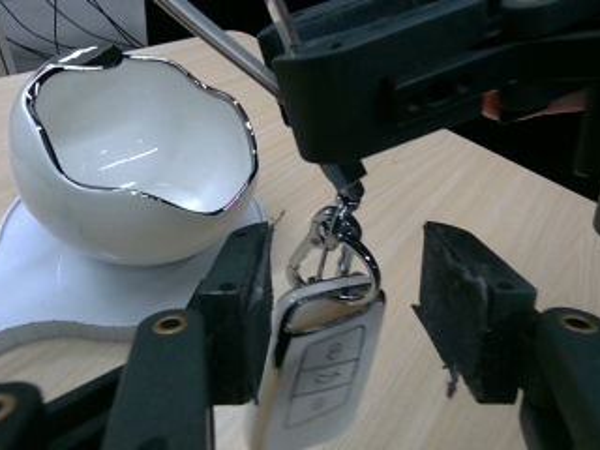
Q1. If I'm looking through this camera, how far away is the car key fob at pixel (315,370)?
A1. 116 millimeters

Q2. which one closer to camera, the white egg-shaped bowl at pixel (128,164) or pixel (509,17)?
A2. pixel (509,17)

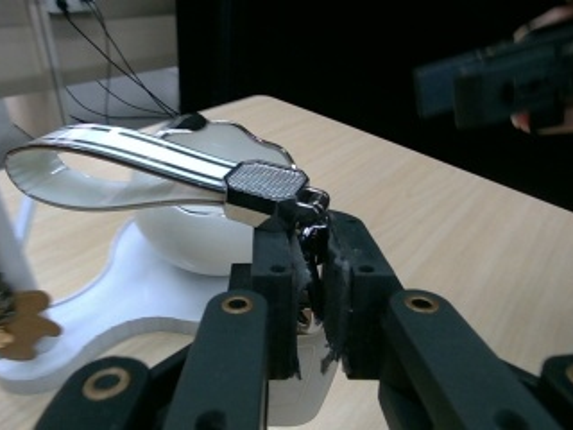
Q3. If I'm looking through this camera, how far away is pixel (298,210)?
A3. 103 millimeters

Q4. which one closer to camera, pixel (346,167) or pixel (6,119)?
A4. pixel (346,167)

